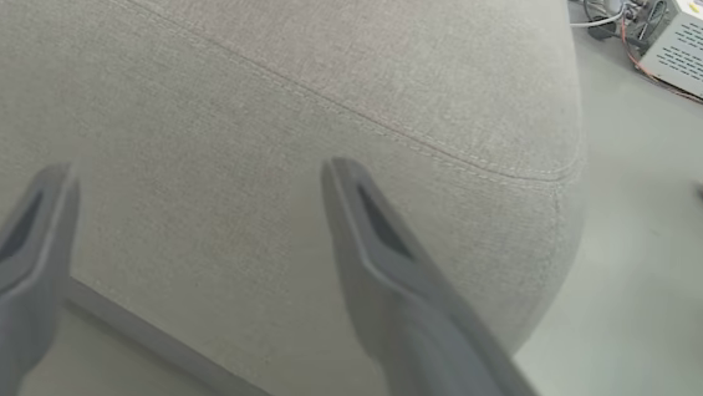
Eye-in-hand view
depth of the seat located at [212, 34] -> 32.4 centimetres
depth of the spot at [524, 45] -> 42.0 centimetres
depth of the spot at [602, 325] -> 82.9 centimetres
depth of the spot at [178, 283] -> 40.3 centimetres
depth of the spot at [516, 196] -> 35.5 centimetres
